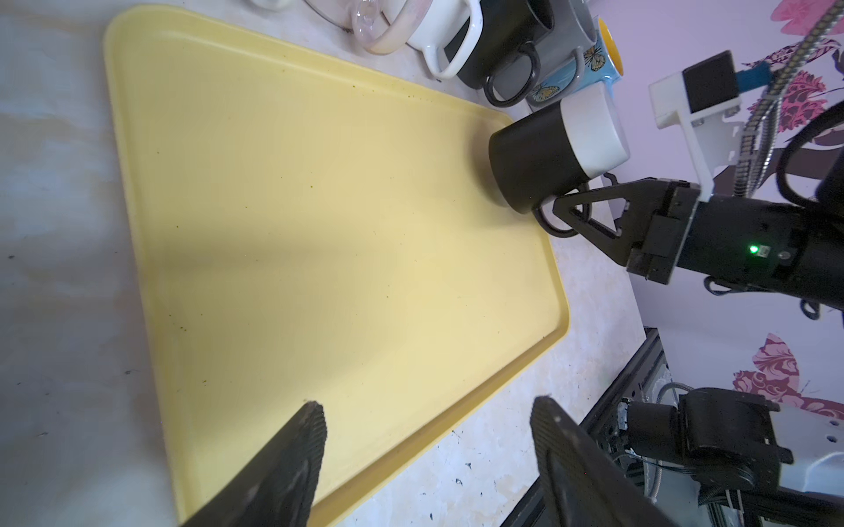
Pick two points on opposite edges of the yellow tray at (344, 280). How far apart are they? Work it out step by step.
Real size ≈ 27.3 cm
Opposite edges: (313, 52), (384, 483)
Size in pixels = √((384 − 313)² + (483 − 52)²) = 437 px
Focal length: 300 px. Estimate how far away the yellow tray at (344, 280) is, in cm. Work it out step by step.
Distance = focal length × real size / size in pixels = 300 × 27.3 / 437 = 18.7 cm
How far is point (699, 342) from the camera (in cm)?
59.6
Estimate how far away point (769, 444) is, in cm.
29.6
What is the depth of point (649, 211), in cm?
22.5
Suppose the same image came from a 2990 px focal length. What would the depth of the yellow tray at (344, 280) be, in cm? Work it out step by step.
Distance = focal length × real size / size in pixels = 2990 × 27.3 / 437 = 186.8 cm
